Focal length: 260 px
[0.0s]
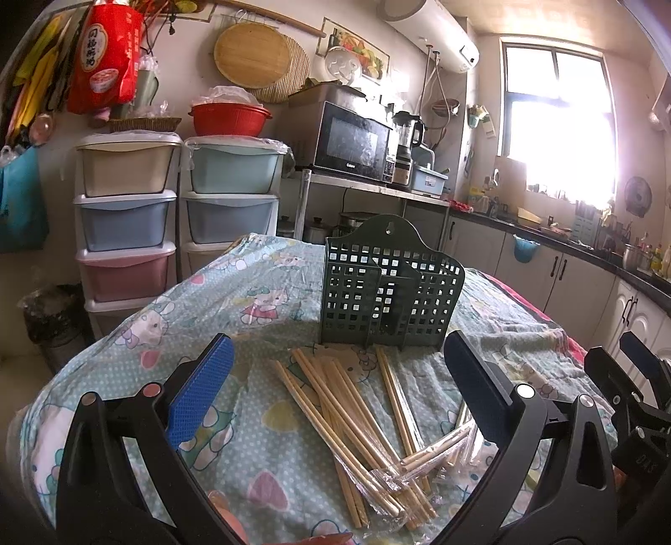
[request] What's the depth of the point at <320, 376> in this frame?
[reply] 24.7 centimeters.
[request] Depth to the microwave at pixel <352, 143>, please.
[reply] 93.4 centimeters.
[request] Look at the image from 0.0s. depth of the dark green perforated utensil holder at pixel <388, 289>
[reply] 30.4 centimeters.
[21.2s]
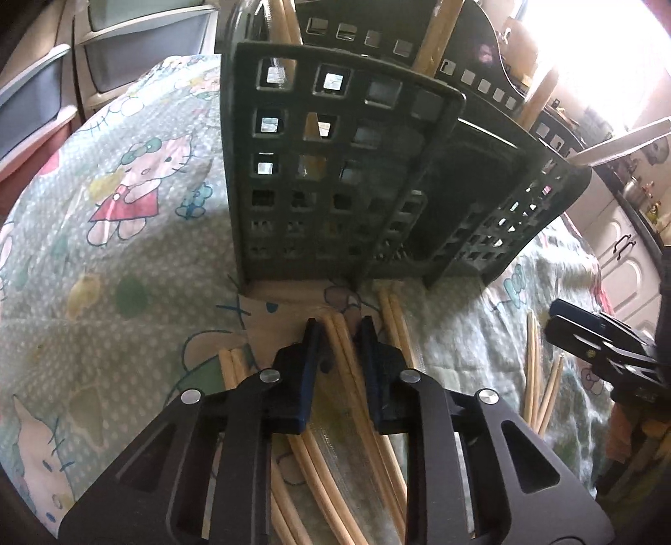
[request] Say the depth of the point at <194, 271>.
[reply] 11.4 centimeters.
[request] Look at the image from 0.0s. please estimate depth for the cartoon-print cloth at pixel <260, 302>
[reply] 38.1 centimeters.
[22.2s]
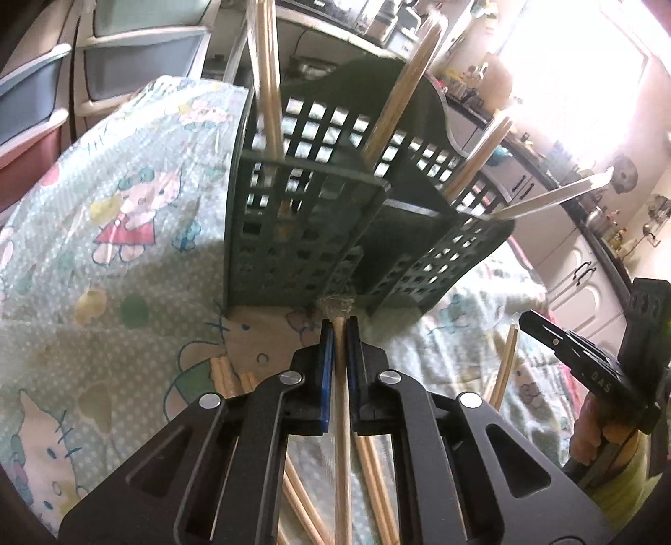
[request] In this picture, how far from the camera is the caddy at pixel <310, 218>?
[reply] 11.0 centimeters.
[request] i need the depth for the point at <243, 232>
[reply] 10.8 centimeters.
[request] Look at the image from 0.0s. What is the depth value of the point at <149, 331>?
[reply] 25.2 centimeters.
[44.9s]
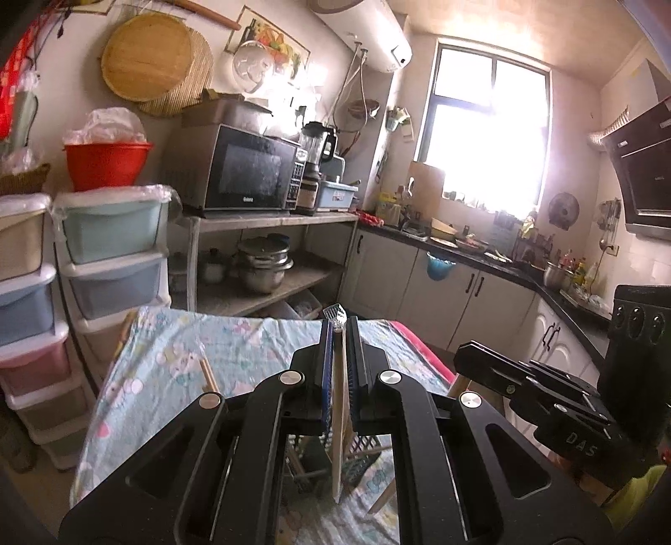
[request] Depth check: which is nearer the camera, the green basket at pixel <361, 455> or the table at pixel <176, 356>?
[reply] The green basket.
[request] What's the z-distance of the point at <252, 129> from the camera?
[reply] 70.6 centimeters.
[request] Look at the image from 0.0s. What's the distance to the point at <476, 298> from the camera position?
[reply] 52.4 centimeters.
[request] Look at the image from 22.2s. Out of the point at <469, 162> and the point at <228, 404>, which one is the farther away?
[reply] The point at <469, 162>.
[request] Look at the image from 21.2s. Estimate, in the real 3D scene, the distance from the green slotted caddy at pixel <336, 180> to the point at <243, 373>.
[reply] 8.2 centimeters.
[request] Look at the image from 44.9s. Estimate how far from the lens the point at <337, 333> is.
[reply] 11.8 centimeters.
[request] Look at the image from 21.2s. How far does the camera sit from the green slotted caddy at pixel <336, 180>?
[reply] 7.9 centimeters.
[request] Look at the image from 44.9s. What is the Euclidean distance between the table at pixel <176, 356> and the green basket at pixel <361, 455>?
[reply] 40.4 centimeters.
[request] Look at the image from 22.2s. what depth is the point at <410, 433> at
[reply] 5.3 centimeters.
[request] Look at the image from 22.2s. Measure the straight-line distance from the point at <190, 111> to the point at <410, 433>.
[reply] 42.6 centimeters.
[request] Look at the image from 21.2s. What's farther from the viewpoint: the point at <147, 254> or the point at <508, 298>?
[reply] The point at <508, 298>.
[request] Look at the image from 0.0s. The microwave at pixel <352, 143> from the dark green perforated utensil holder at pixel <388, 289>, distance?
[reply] 81.4 centimeters.
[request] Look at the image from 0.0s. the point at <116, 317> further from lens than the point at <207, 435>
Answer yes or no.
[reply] Yes.
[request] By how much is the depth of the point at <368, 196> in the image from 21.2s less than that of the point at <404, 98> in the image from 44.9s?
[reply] 170.5 centimeters.
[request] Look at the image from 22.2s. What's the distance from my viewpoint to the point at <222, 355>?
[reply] 13.0 centimeters.
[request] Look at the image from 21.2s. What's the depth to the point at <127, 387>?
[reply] 7.5 centimeters.
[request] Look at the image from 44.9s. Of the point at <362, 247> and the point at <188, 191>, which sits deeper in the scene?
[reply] The point at <362, 247>.
